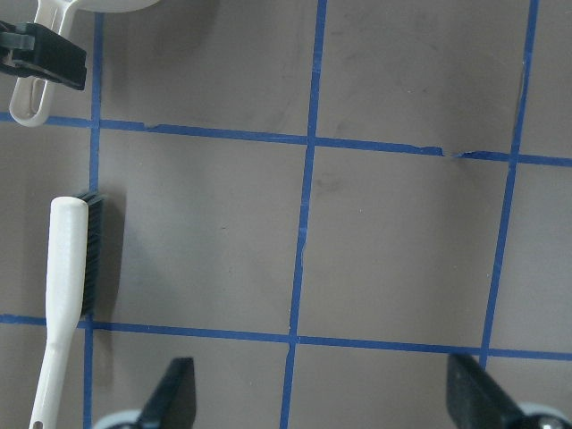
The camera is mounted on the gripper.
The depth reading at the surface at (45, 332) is 19.5 inches.
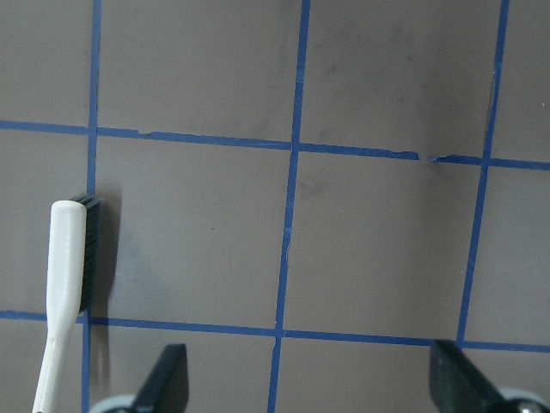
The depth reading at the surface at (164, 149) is 18.8 inches.
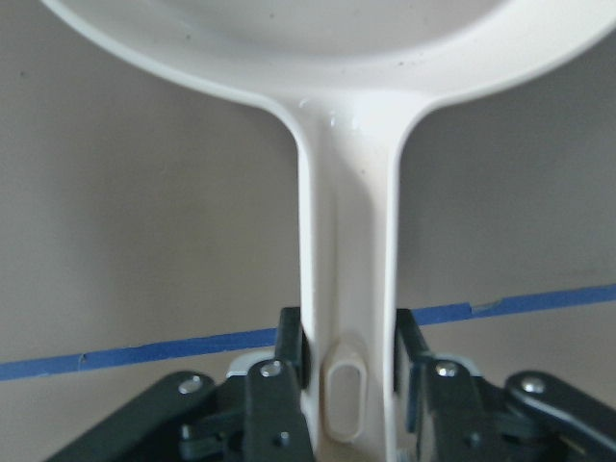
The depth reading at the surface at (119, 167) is 7.2 inches.
